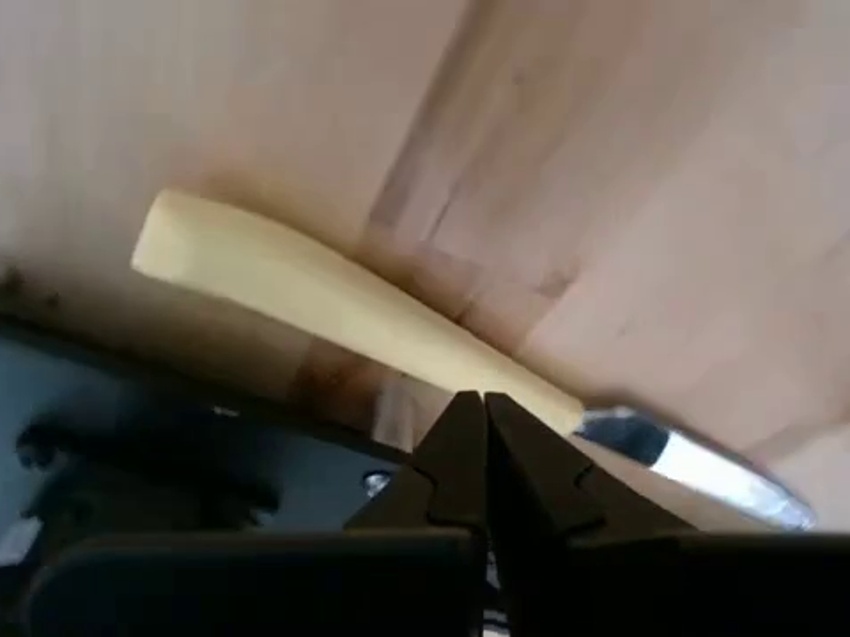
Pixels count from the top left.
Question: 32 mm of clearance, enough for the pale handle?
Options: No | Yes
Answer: Yes

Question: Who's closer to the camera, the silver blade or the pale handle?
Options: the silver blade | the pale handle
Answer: the pale handle

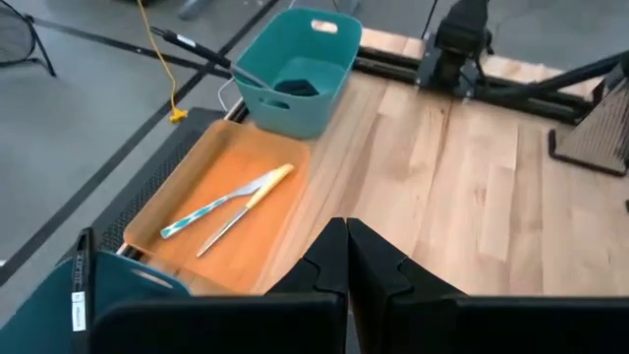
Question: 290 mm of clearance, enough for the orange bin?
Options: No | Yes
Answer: Yes

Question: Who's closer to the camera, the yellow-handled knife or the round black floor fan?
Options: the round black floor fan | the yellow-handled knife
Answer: the yellow-handled knife

